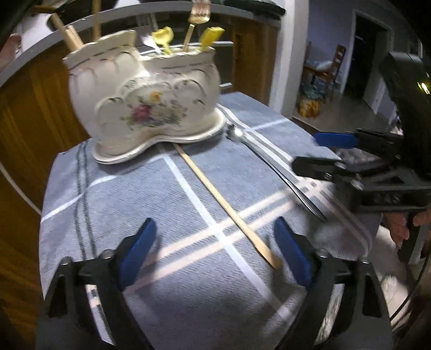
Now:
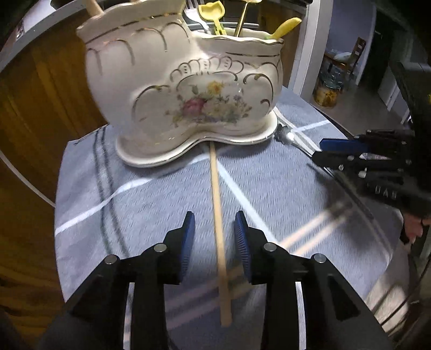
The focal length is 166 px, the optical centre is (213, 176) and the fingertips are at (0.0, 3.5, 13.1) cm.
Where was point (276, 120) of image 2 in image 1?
[224, 121]
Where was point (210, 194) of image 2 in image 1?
[161, 185]
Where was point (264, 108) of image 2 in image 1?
[200, 108]
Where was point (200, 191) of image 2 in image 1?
[153, 183]
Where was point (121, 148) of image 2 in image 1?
[96, 152]
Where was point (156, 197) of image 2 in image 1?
[119, 189]
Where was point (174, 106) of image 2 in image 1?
[127, 113]
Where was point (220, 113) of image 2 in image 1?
[163, 116]
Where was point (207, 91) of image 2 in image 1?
[150, 99]
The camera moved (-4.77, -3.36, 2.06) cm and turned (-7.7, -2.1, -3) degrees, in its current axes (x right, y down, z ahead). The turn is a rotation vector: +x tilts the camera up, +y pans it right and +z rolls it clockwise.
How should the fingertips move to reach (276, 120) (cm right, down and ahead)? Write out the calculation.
In image 1: (224, 121)
Lens distortion: too large to triangulate
Depth by eye ≈ 17.7 cm
Right of the camera ≈ 7.4 cm
Down from the camera ≈ -6.6 cm
From the fingertips = (right, down, depth) - fingertips = (7.4, -6.6, 17.7) - (0.0, 3.5, 13.1) = (7.4, -10.1, 4.6) cm
Between the fingers? no
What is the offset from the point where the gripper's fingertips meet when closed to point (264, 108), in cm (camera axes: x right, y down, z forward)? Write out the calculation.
In image 1: (200, 108)
Lens distortion: too large to triangulate
Depth by eye ≈ 13.0 cm
Right of the camera ≈ 4.4 cm
Down from the camera ≈ -5.9 cm
From the fingertips = (right, down, depth) - fingertips = (4.4, -5.9, 13.0) - (0.0, 3.5, 13.1) = (4.4, -9.4, -0.1) cm
Between the fingers? no
